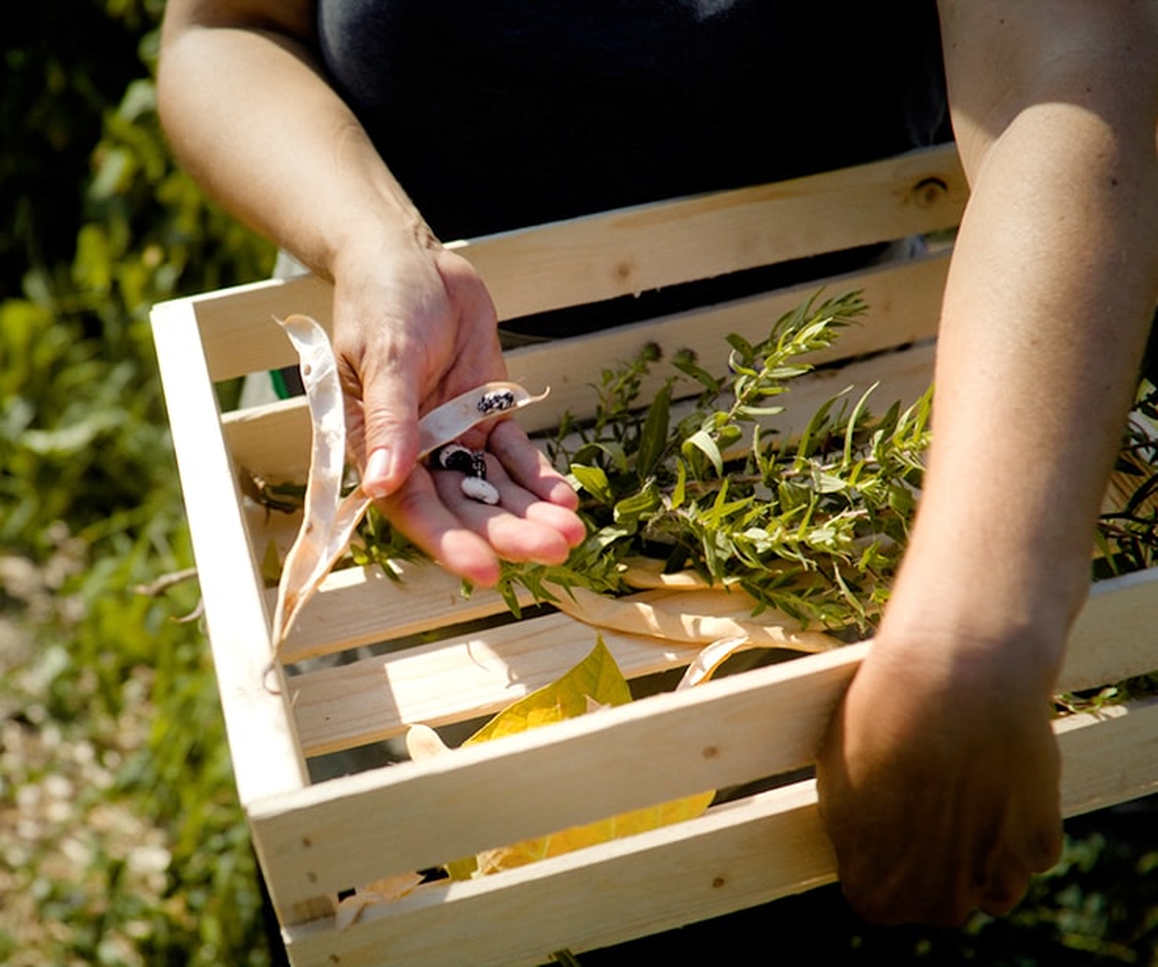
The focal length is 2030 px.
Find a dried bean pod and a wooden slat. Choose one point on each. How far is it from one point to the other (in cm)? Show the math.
Dried bean pod: at (324, 479), depth ~ 96.1 cm
Wooden slat: at (586, 755), depth ~ 84.9 cm
Gap in the image plane ~ 16.9 cm
Depth gap = 96.1 - 84.9 = 11.2 cm
Total distance = sqrt(gap in the image plane**2 + depth gap**2) = sqrt(16.9**2 + 11.2**2) = 20.3 cm
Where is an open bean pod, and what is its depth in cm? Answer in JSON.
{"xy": [471, 413], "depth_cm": 100.9}
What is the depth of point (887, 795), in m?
0.857
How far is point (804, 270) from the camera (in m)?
1.244
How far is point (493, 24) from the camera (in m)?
1.104
